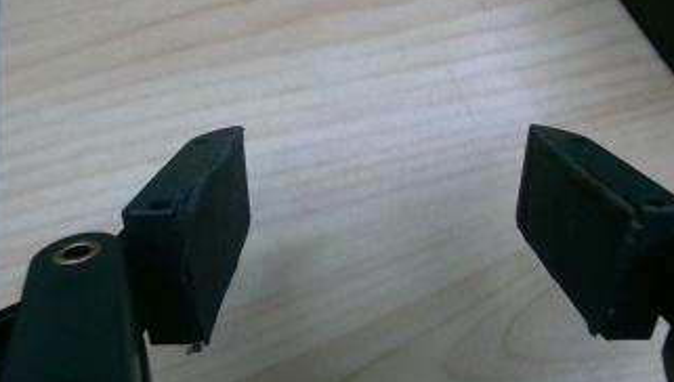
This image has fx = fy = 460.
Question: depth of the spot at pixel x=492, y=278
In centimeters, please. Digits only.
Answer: 11.4

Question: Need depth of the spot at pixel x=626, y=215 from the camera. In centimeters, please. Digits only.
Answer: 6.9

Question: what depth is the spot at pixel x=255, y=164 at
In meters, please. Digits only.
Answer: 0.129

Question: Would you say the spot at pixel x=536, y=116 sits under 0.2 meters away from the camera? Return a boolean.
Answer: True

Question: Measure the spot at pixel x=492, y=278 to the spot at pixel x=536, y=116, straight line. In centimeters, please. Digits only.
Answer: 5.2

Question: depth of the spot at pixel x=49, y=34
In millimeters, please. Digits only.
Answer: 150

